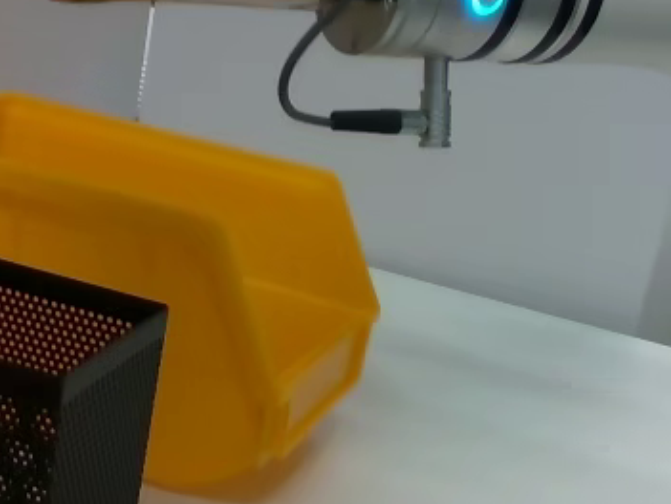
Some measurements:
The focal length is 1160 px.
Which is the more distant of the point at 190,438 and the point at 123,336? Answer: point at 190,438
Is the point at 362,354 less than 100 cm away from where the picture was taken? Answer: yes
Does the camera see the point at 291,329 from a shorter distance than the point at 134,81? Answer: yes
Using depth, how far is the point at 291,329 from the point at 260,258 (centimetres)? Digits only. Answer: 3.7
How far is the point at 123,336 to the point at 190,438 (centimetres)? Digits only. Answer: 14.3
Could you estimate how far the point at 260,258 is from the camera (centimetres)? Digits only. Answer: 55.9
